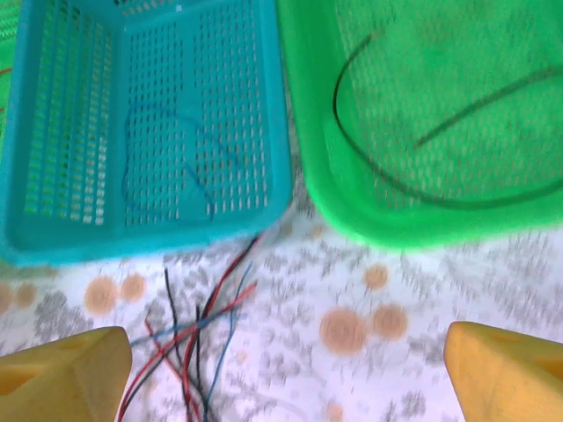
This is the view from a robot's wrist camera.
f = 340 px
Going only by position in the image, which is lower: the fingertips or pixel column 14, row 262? The fingertips
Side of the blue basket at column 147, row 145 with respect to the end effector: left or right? left
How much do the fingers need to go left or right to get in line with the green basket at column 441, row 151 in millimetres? 142 right
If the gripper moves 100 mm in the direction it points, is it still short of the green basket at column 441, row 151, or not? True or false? True
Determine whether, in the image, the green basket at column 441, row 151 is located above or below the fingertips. Above
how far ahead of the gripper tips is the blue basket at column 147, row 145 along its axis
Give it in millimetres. 321
